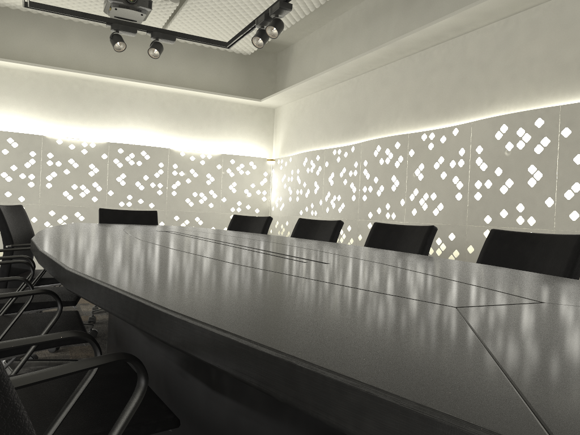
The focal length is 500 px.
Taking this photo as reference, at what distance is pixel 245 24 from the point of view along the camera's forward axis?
4.60 metres

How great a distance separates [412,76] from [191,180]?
8.63 ft

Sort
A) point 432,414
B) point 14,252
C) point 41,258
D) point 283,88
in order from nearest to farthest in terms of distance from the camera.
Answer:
point 432,414 < point 41,258 < point 14,252 < point 283,88

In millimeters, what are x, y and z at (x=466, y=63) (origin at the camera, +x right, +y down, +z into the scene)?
(1160, -1011, 3302)

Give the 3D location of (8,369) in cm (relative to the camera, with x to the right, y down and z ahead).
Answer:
(-115, 62, 206)

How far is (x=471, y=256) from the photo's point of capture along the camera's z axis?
3110 mm

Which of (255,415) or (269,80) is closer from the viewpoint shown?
(255,415)

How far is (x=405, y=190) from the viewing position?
12.1 feet

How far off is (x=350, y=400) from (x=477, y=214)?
295 cm

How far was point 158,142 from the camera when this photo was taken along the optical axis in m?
5.35

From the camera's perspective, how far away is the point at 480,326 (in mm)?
563

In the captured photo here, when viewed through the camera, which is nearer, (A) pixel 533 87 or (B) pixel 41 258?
(B) pixel 41 258

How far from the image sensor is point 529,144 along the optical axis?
9.06 feet

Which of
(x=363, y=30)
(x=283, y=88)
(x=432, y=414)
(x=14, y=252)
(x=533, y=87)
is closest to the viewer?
(x=432, y=414)

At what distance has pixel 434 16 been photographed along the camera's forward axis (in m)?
3.59

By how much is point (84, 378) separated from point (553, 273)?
1315 millimetres

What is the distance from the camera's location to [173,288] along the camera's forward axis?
73 centimetres

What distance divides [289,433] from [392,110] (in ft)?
11.2

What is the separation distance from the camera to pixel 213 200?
5488mm

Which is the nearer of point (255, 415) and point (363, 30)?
point (255, 415)

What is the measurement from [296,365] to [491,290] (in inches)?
23.2

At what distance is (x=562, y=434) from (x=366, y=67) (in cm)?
413

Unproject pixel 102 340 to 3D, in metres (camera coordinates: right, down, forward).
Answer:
(-1.07, 0.71, 2.88)
